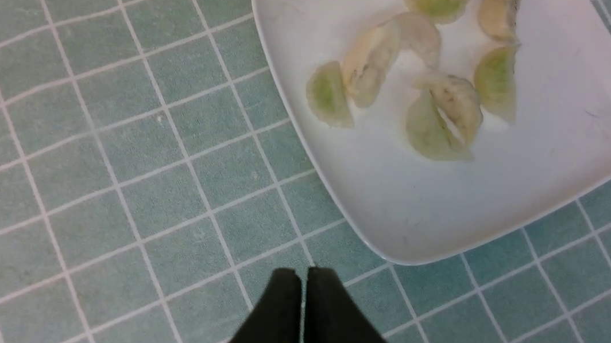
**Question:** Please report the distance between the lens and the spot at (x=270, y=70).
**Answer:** Roughly 36.3 cm from the viewpoint.

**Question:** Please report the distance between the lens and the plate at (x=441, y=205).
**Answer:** Roughly 35.3 cm from the viewpoint.

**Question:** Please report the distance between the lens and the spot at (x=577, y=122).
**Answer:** Roughly 38.0 cm from the viewpoint.

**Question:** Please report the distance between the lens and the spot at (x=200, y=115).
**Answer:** Roughly 35.2 cm from the viewpoint.

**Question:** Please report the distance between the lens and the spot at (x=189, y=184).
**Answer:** Roughly 34.1 cm from the viewpoint.

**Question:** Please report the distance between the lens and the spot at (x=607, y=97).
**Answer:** Roughly 38.6 cm from the viewpoint.

